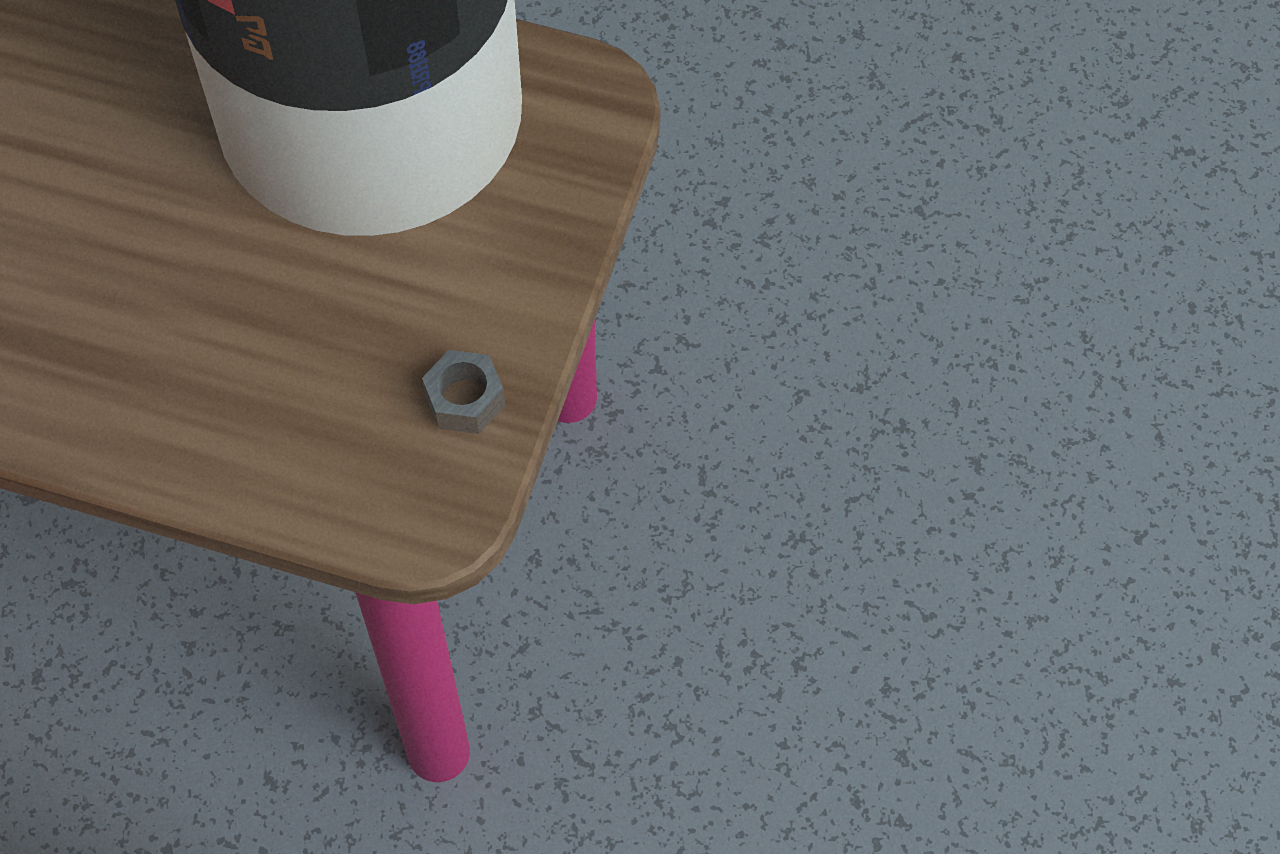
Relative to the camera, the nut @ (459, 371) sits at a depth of 36cm.
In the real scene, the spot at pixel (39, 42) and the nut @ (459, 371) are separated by 12cm, point to point.
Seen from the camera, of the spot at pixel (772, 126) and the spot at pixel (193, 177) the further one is the spot at pixel (772, 126).
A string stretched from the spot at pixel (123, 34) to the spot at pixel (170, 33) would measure 1cm.
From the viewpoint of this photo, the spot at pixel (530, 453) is 36cm away.
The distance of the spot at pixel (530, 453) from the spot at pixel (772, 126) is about 22cm.
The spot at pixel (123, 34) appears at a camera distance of 40cm.
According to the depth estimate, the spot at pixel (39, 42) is 40cm from the camera.
